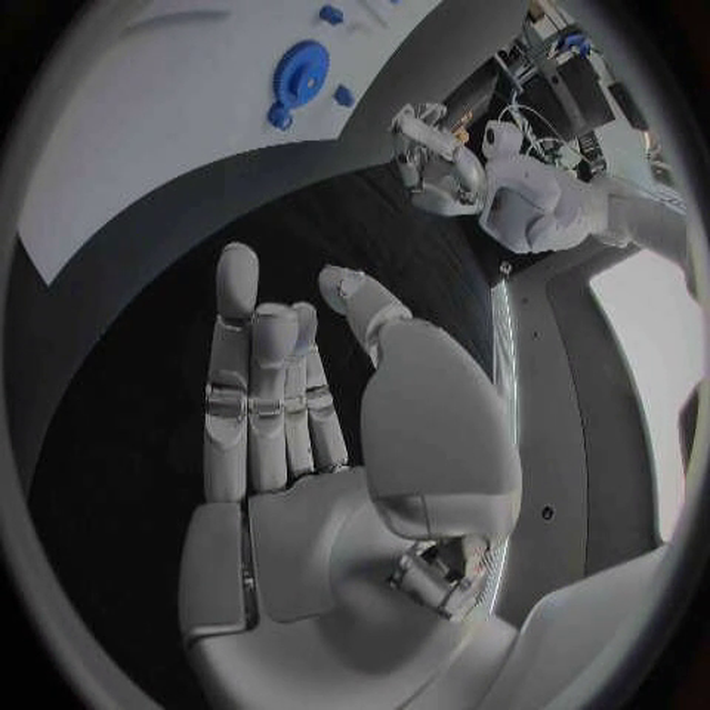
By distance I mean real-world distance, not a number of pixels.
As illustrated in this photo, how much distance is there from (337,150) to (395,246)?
2.818 ft

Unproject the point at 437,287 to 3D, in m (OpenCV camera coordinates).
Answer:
(0.590, -0.360, 1.259)

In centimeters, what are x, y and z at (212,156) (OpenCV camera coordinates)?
(-12.6, -14.4, 12.1)

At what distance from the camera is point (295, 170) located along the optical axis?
257 mm

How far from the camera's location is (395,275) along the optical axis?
1.020m

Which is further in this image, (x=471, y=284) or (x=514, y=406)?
(x=471, y=284)

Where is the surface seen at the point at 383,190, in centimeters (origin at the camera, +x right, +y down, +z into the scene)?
(22.3, -87.5, 115.6)

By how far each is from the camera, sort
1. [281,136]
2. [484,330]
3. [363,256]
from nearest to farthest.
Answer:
[281,136], [363,256], [484,330]

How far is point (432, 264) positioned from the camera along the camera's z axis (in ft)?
4.240

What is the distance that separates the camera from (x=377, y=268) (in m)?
0.953

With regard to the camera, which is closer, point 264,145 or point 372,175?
point 264,145

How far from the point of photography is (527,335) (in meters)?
1.459

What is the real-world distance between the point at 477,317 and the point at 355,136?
5.791ft

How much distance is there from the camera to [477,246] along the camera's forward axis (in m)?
2.067

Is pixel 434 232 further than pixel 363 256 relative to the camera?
Yes

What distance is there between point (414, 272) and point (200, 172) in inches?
45.79

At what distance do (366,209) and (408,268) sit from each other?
0.370m

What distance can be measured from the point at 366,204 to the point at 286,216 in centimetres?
51.1

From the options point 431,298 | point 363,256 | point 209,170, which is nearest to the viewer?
point 209,170

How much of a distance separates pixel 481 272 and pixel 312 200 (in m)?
2.182

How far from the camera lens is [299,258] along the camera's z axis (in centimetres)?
72.5

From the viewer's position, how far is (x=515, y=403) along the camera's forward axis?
4.176 feet

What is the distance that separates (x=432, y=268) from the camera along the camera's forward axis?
1279 mm
